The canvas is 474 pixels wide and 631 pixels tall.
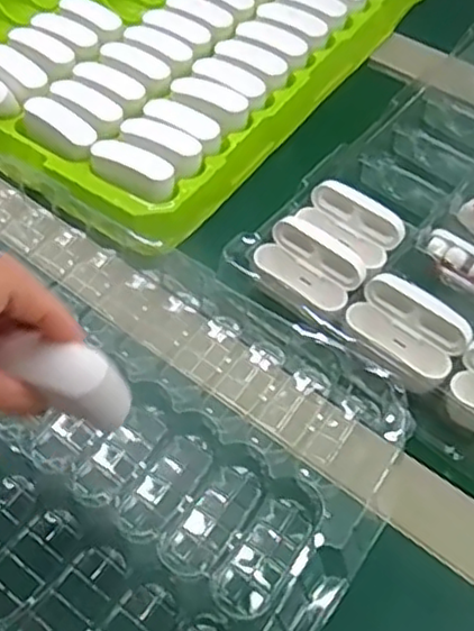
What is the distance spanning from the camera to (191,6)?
23.70 inches

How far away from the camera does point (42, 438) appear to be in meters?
0.41

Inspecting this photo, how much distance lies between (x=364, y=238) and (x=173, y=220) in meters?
0.13

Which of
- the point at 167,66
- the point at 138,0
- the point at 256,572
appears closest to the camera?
the point at 256,572

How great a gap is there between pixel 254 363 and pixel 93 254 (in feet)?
0.43

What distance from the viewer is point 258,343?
451 mm

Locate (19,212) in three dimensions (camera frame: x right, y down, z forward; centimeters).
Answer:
(-15.3, -7.2, 49.3)

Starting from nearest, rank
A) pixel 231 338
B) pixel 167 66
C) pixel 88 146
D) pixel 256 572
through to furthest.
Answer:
pixel 256 572 < pixel 231 338 < pixel 88 146 < pixel 167 66

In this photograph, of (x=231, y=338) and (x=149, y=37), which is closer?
(x=231, y=338)

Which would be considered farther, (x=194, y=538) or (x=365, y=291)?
(x=365, y=291)

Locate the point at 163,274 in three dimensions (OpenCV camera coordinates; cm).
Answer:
(-4.9, -2.7, 47.4)

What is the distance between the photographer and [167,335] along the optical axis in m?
0.45

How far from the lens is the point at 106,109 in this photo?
1.729 feet

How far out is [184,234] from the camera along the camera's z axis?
0.50 m

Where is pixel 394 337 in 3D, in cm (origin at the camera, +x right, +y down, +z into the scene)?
(9.5, 1.3, 45.3)

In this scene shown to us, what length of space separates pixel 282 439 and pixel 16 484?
0.15m

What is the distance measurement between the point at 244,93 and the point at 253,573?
340 millimetres

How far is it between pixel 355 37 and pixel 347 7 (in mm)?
27

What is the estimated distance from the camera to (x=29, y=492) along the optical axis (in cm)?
38.9

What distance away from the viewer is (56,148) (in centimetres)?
50.6

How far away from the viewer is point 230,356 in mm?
443

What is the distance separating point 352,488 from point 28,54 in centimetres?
40.7

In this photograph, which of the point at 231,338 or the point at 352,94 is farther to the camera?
the point at 352,94
